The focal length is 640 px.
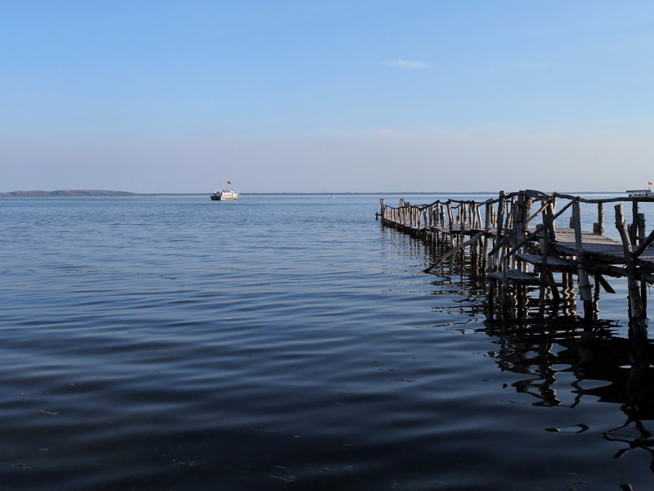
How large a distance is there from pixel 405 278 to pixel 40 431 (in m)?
13.0

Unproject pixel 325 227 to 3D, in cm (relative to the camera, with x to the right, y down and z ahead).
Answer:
(-9, -132, 4842)

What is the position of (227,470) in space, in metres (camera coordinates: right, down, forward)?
(-0.83, 1.88, 5.39)

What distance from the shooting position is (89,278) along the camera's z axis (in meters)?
17.9

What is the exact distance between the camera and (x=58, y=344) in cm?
996

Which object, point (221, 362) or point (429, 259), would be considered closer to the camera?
point (221, 362)

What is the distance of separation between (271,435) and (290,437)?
0.61ft

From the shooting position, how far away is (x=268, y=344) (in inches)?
391

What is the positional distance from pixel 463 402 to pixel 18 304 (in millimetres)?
10376

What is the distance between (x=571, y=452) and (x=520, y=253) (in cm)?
941

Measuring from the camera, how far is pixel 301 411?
680cm

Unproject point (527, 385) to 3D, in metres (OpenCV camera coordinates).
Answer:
(2.46, 1.71, 7.82)

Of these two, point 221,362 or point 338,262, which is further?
point 338,262

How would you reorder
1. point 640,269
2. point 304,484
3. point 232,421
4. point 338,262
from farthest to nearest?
point 338,262 → point 640,269 → point 232,421 → point 304,484

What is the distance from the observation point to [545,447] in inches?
228

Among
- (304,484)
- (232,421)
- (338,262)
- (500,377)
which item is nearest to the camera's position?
(304,484)

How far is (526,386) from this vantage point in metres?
7.75

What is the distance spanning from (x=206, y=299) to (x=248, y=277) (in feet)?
13.0

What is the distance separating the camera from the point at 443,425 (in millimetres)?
6299

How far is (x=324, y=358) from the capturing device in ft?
29.6

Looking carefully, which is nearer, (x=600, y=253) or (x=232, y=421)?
(x=232, y=421)

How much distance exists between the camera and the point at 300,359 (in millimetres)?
8954

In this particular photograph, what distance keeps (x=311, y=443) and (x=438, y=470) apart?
1.24 meters
